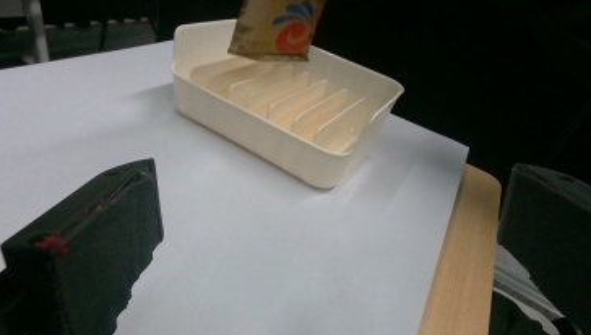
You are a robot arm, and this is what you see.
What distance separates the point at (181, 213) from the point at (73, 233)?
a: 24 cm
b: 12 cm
a: 24 cm
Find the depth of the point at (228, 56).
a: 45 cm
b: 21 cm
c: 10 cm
a: 45 cm
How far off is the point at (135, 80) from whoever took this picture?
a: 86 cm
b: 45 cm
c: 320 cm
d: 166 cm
b: 45 cm
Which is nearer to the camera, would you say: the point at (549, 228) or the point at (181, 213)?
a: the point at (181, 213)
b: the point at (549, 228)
b: the point at (549, 228)
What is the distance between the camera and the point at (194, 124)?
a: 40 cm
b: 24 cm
a: 40 cm
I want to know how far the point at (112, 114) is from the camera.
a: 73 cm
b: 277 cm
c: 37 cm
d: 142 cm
c: 37 cm
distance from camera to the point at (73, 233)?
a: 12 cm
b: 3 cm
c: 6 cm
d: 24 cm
c: 6 cm
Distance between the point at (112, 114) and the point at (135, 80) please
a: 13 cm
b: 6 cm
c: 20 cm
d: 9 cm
d: 9 cm
